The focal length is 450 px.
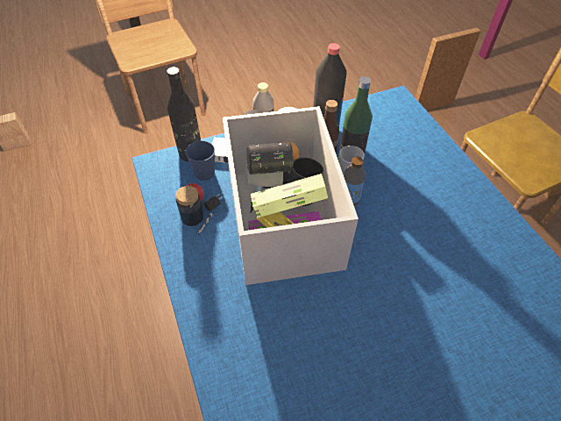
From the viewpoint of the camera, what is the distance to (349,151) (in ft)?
4.246

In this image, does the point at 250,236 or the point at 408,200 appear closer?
the point at 250,236

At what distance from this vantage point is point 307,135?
127.0 cm

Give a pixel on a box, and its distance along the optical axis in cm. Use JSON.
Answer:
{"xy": [289, 196], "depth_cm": 105.4}

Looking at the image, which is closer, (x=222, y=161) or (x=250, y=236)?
(x=250, y=236)

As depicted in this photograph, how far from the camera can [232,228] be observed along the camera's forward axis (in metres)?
1.233

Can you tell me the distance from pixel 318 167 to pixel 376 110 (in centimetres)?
46.1

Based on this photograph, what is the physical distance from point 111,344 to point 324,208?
4.194ft

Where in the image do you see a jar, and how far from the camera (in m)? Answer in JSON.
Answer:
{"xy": [189, 205], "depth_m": 1.166}

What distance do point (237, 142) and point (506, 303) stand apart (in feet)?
2.627

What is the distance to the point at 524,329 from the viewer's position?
1.059m

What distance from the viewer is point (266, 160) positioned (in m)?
1.104

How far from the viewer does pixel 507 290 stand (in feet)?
3.674

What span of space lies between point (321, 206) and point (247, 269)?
322mm

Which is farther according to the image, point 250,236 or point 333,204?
point 333,204

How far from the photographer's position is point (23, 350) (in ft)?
6.464

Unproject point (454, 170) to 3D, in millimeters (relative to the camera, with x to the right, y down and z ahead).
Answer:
(528, -121, 1366)

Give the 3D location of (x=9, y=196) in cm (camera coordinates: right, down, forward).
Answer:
(-150.6, -7.5, 249.6)

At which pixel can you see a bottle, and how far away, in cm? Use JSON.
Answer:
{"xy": [358, 118], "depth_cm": 120.9}

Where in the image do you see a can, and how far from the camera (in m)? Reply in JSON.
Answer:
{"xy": [270, 158], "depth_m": 1.105}

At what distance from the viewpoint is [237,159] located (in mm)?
1296
